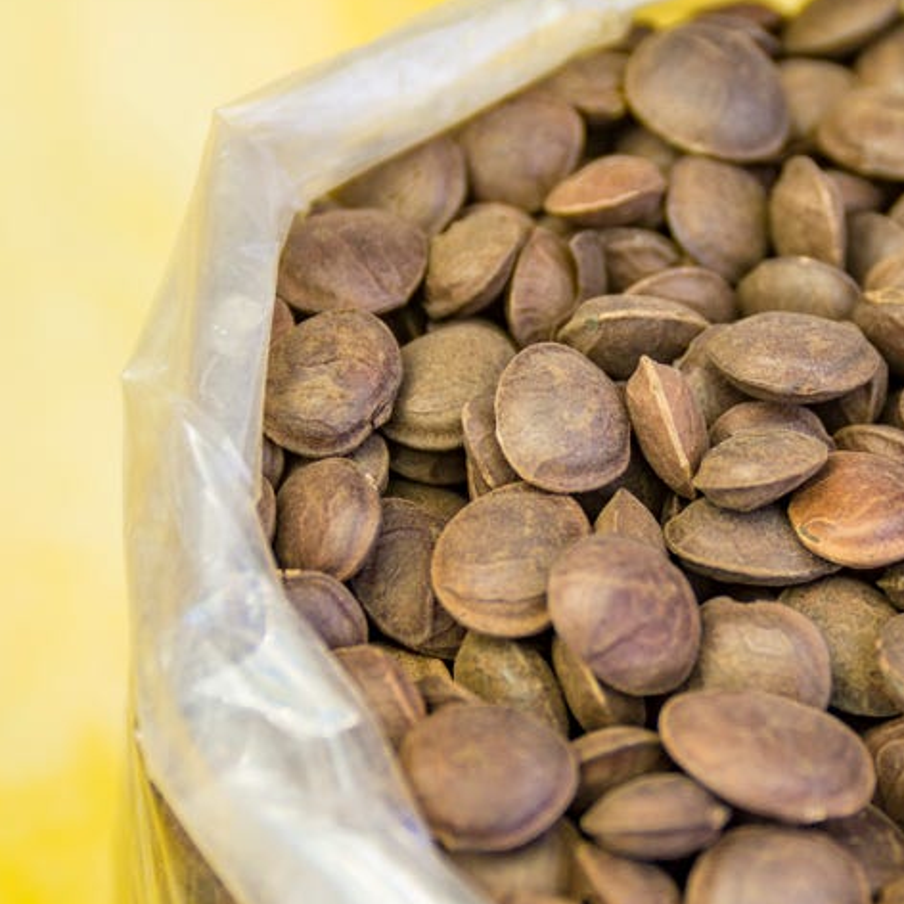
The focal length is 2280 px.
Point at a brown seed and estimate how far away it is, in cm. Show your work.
Location: (768, 755)
Endpoints: (659, 717), (872, 790)
Apparent size = √((872 − 659)² + (790 − 717)²) = 225 px
Physical size ≈ 1.9 cm
Depth = focal length × physical size / apparent size = 2280 × 1.9 / 225 = 19.3 cm
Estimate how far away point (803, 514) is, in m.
0.215
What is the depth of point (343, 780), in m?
0.183
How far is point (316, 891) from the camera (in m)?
0.177
